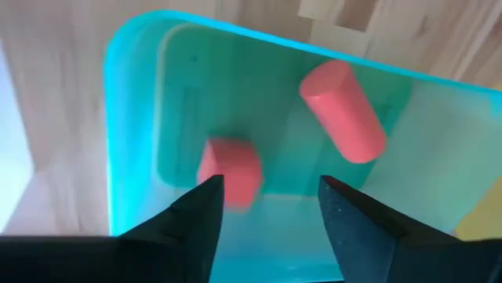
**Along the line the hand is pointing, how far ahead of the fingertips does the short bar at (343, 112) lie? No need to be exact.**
4cm

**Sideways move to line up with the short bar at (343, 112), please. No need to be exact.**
Right 4cm

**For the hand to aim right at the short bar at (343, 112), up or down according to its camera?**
Up

